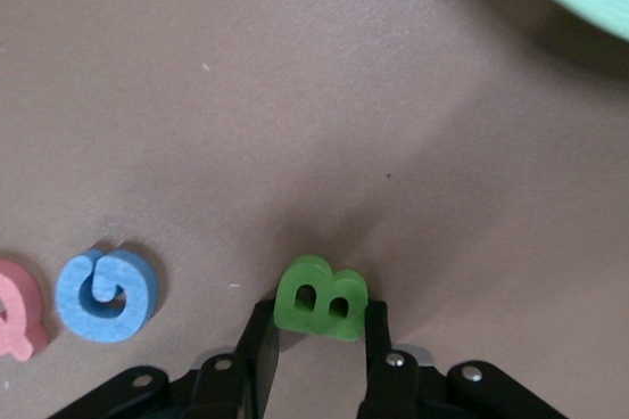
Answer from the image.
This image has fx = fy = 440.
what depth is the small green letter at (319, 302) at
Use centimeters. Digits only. 14.7
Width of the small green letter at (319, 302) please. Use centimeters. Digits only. 3.1
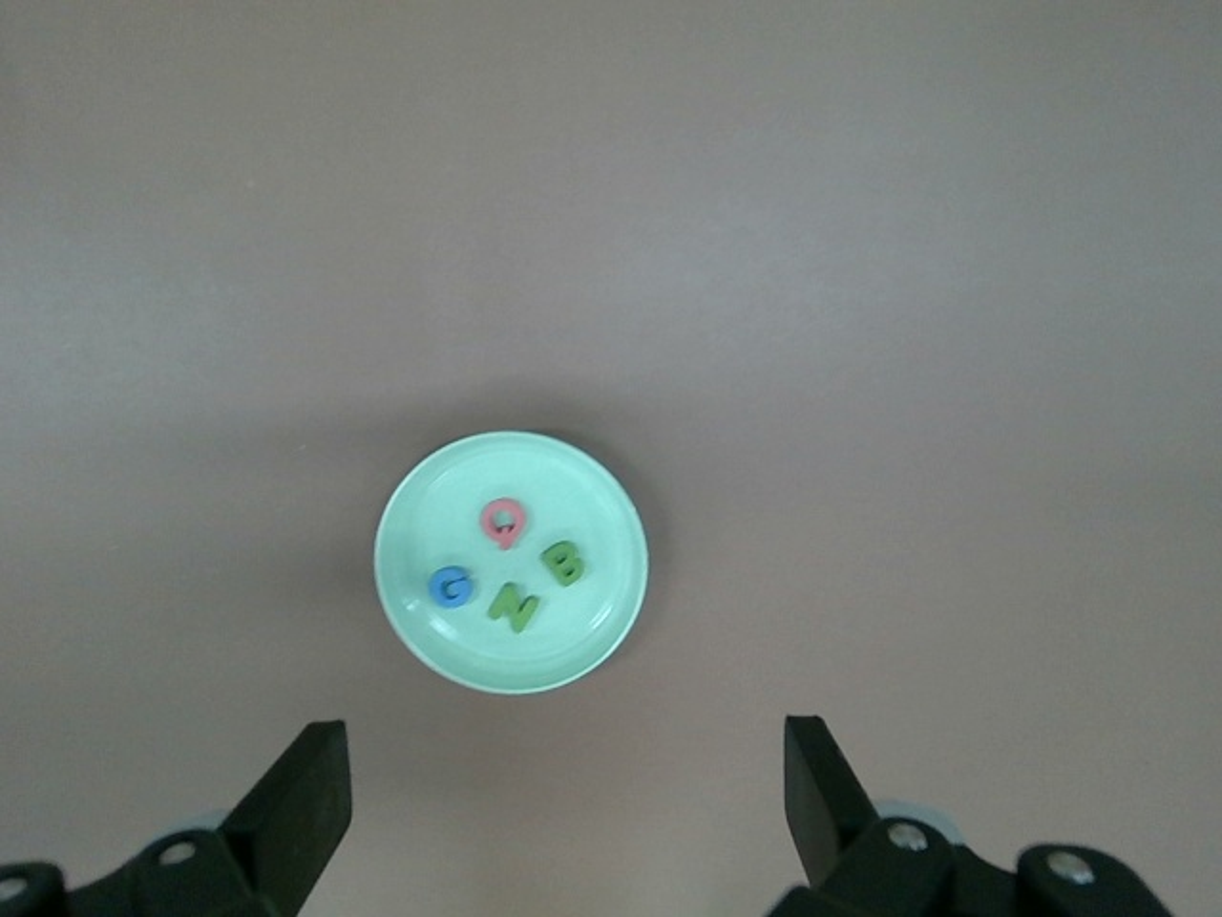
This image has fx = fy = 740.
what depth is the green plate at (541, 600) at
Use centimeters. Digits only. 56.6
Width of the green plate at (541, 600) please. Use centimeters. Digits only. 19.8
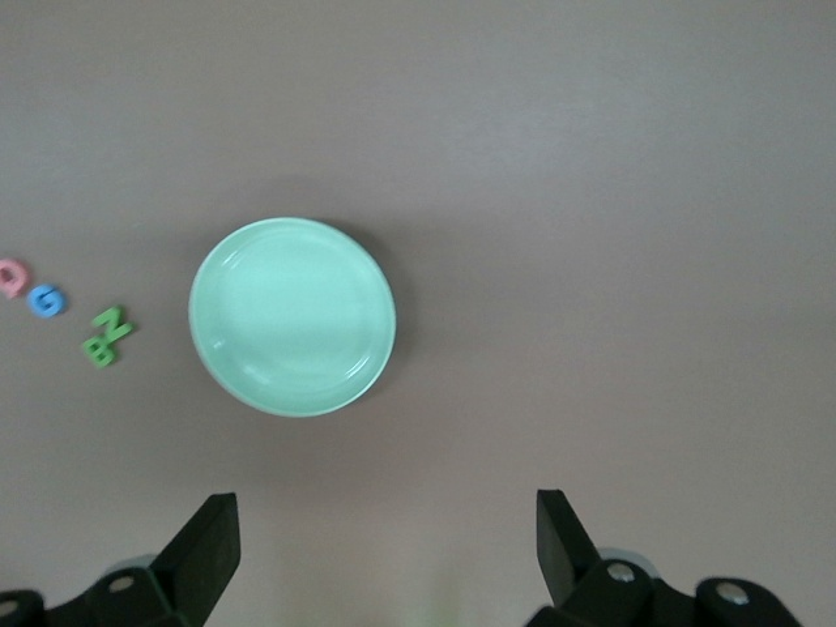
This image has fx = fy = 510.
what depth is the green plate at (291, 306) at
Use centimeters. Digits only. 50.7
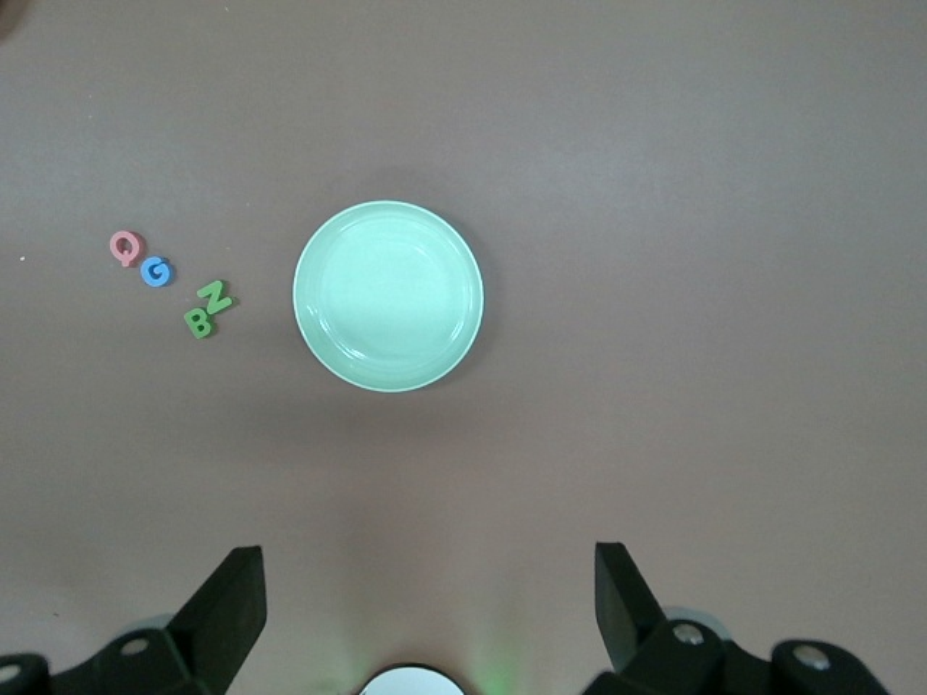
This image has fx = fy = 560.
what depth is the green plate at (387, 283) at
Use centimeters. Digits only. 59.9
